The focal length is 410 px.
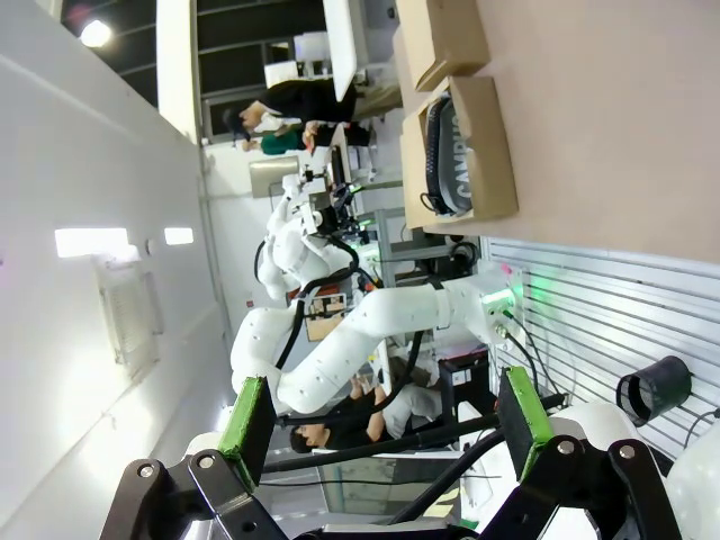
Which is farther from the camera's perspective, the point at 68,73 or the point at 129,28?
the point at 129,28

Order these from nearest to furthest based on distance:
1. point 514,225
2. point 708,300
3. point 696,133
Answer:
1. point 696,133
2. point 708,300
3. point 514,225

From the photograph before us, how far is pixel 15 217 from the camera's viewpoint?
162.4 centimetres

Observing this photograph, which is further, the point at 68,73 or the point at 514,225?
the point at 68,73

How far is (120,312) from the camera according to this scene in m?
2.824

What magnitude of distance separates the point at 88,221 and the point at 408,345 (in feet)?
7.946

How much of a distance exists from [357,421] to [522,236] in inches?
96.43

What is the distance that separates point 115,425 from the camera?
232.3cm

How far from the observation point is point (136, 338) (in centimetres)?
302.3

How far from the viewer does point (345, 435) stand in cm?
280.7

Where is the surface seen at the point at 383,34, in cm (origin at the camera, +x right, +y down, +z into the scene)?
(12.8, -136.6, 202.3)

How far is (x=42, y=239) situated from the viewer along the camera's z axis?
188.6 cm

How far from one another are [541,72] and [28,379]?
2.325 m

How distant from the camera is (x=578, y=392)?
2.480 feet

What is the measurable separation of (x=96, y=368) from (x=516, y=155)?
271.2cm

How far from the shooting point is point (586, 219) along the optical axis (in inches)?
19.13

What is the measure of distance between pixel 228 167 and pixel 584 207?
6125 mm

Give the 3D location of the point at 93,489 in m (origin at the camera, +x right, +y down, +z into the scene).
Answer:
(-1.551, 1.231, 1.816)

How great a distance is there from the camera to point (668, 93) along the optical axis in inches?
11.78

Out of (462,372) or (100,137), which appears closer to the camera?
(462,372)

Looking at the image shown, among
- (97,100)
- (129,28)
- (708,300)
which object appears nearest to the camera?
(708,300)

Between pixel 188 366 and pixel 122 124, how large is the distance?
2.585m

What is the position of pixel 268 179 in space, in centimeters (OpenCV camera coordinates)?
(-141.7, -153.2, 613.3)
